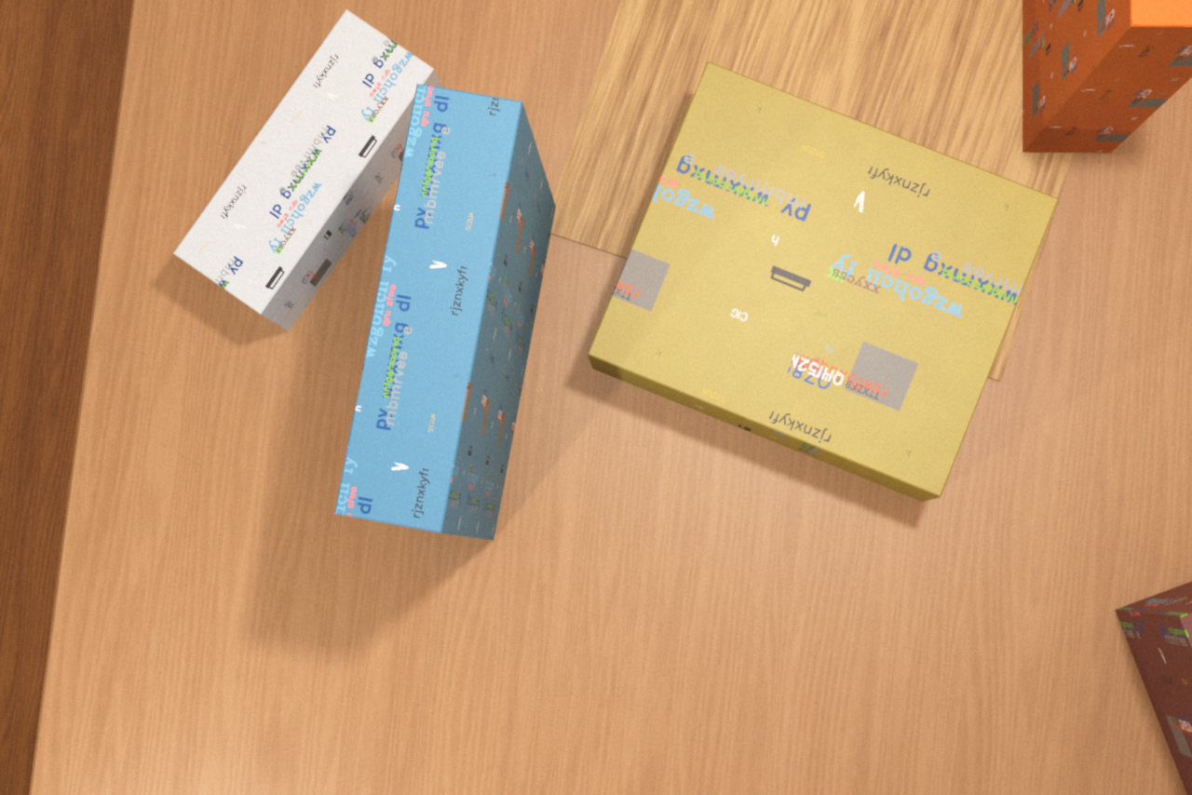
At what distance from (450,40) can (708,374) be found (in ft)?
0.93

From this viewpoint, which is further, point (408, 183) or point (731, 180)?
point (731, 180)

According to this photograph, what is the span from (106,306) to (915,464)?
1.665 feet

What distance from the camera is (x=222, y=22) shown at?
4.181ft

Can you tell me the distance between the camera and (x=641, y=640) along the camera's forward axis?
123.3 cm

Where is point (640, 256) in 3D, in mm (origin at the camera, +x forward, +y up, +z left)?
(1163, 81, -25)

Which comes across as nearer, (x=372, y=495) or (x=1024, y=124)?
(x=372, y=495)

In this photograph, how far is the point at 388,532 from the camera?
1.24m

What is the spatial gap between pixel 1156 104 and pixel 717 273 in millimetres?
259

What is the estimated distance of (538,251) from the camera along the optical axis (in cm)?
119.2

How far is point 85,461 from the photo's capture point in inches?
49.40

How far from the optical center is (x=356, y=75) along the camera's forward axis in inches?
46.36

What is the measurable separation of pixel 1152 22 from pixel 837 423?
11.88 inches

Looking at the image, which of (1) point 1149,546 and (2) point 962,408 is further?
(1) point 1149,546

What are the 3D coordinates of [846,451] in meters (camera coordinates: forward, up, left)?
(1.150, -0.031, -0.142)

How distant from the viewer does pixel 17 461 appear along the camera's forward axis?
2.11 m

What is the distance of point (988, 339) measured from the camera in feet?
3.78

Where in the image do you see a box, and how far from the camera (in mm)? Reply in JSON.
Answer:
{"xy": [310, 173], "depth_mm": 1174}
